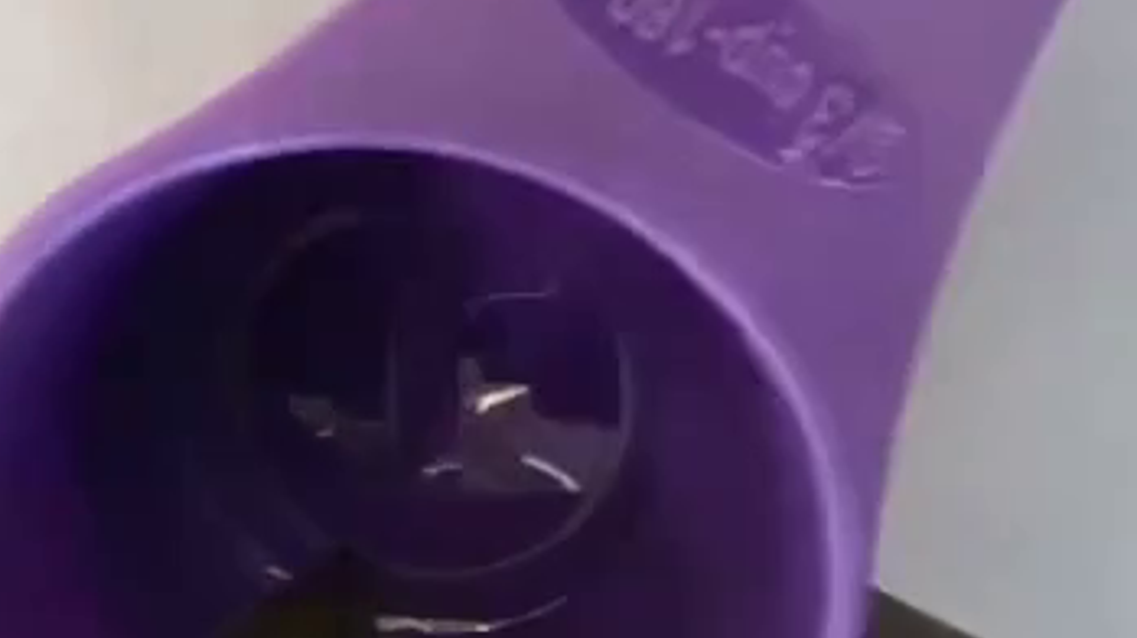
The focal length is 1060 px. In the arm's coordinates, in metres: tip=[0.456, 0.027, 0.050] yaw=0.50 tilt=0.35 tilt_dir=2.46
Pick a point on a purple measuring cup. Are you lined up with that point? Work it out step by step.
Purple measuring cup: at (395, 431)
Where the gripper would land: (577, 558)
Error right in the picture ~ -0.024 m
Error up in the picture ~ 0.015 m
Picture right, in the arm's axes = (cos(yaw), sin(yaw)) = (cos(0.50), sin(0.50)) = (0.878, 0.479)
Picture up, in the arm's axes = (-sin(yaw), cos(yaw)) = (-0.479, 0.878)
Move = error right * picture right + error up * picture up = -0.024 * (0.878, 0.479) + 0.015 * (-0.479, 0.878) = (-0.028, 0.002) m
Goal = tip + move = (0.456, 0.027) + (-0.028, 0.002) = (0.428, 0.029) m
Distance to move = sqrt((-0.028)**2 + 0.002**2) = 0.028 m
Lined up (within 0.02 m)? 0.028 >= 0.02, so no
